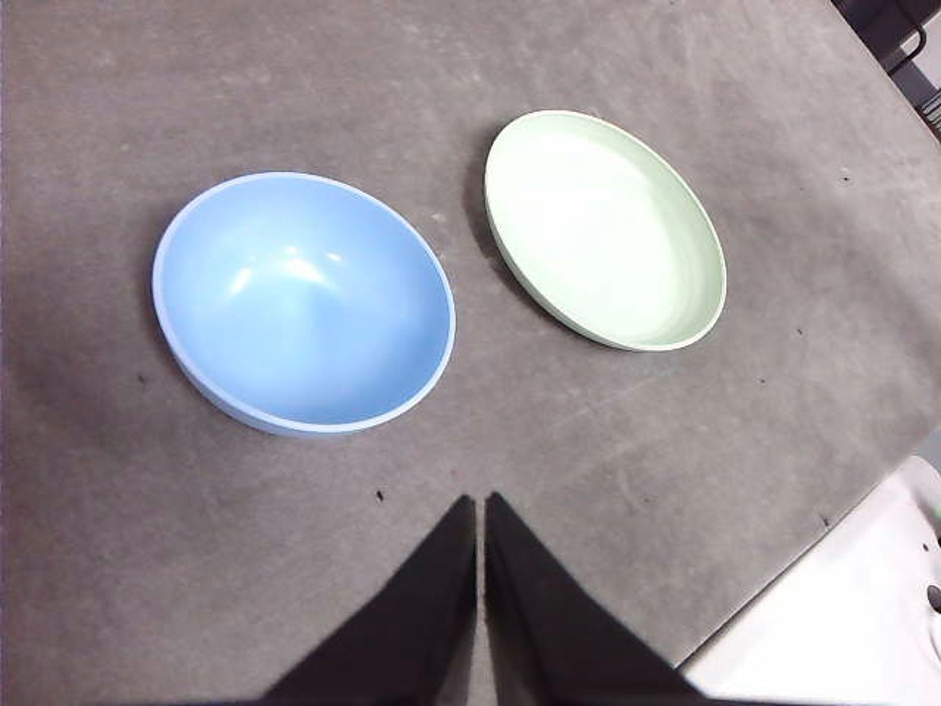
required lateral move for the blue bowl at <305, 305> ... left
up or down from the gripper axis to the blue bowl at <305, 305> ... down
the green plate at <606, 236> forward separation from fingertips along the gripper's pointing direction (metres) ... 0.392
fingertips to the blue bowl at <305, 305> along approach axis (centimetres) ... 23.5
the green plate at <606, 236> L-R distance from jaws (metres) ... 0.092 right
